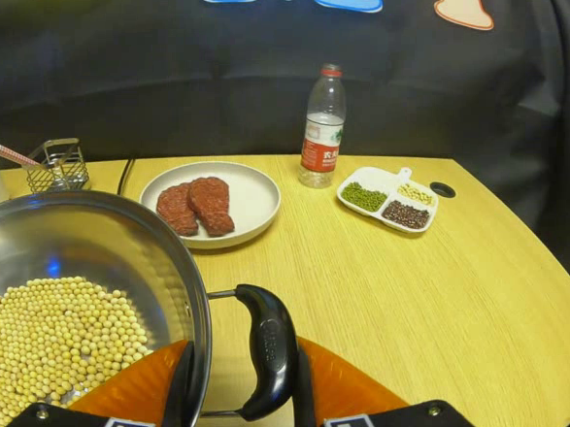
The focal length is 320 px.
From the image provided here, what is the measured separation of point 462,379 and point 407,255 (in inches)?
8.26

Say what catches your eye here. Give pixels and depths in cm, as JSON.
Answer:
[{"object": "wooden table", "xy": [434, 295], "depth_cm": 35.0}]

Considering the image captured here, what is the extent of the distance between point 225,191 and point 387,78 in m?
0.432

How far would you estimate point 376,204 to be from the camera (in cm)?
48.8

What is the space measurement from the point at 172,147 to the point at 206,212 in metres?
0.262

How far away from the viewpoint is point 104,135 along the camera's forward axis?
1.757 feet

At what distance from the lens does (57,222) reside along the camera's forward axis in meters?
0.200

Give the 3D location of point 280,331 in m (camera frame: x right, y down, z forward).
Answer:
(-0.001, 0.056, 0.123)

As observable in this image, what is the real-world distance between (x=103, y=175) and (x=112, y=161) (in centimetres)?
6.3

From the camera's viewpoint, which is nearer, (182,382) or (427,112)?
(182,382)

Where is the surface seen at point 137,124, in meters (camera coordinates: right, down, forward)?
(-0.285, -0.202, 0.542)

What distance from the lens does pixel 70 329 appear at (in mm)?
166

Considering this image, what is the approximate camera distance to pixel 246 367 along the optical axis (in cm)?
25.4

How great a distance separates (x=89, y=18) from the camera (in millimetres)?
379

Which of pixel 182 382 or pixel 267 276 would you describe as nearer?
pixel 182 382

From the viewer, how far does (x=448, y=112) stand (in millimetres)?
629

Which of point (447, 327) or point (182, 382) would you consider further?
point (447, 327)

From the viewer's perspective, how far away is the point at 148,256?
0.185 metres
